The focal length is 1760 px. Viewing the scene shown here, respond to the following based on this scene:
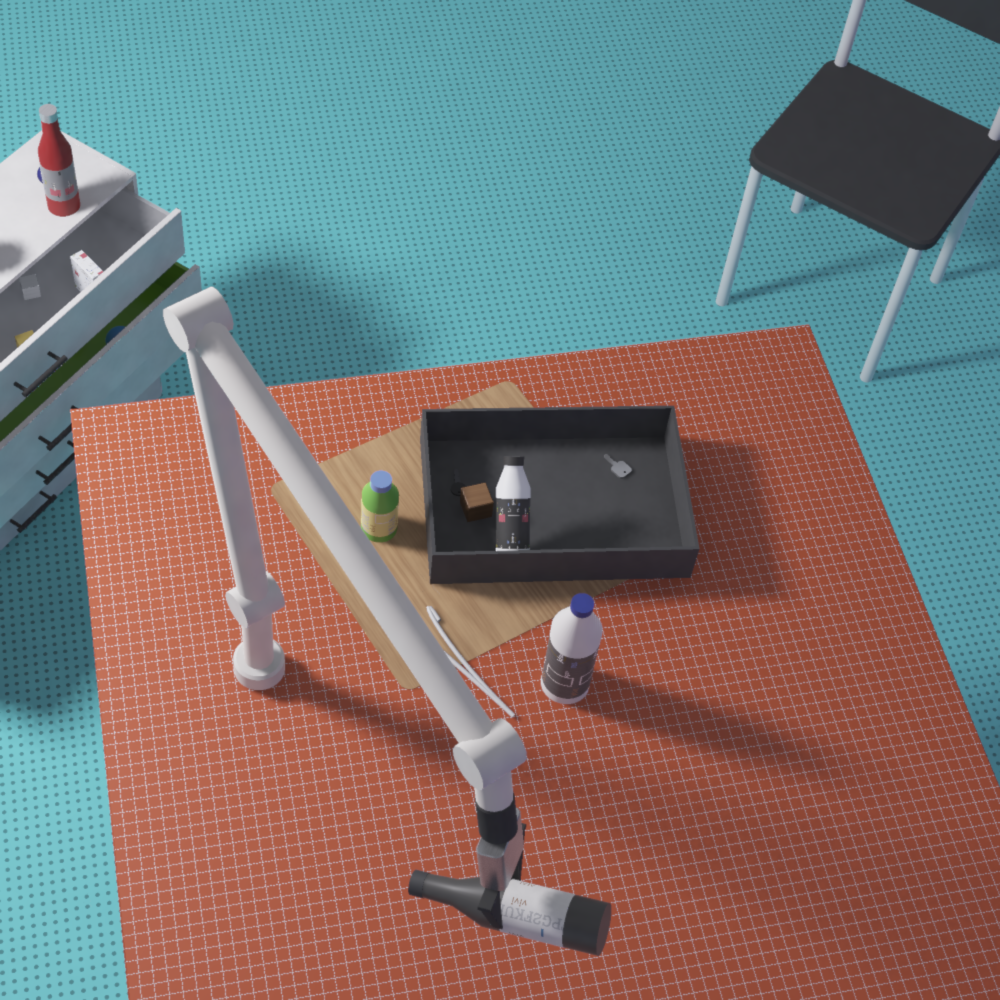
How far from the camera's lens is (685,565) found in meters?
2.533

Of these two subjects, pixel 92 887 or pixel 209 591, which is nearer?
pixel 209 591

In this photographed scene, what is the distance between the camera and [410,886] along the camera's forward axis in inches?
79.92

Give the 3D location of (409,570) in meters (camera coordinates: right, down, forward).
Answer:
(-0.130, 0.101, 2.530)

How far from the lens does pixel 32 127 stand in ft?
14.014

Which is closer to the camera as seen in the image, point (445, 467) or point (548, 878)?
point (548, 878)

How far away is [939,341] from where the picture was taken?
4.101 m

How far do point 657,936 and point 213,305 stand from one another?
0.977m

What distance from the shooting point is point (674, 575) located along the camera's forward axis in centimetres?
255.3

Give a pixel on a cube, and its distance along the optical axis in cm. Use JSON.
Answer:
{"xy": [476, 502], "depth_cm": 255.9}

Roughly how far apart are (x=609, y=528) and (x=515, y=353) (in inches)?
56.48

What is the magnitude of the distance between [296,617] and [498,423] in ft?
1.422

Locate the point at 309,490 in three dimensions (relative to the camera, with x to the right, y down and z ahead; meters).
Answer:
(-0.203, -0.010, 1.874)

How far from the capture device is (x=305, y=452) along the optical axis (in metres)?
1.890

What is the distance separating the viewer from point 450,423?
2.634 meters

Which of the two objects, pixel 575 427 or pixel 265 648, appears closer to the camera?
pixel 265 648

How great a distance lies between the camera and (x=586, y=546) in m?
2.576

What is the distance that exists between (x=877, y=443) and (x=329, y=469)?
5.539 ft
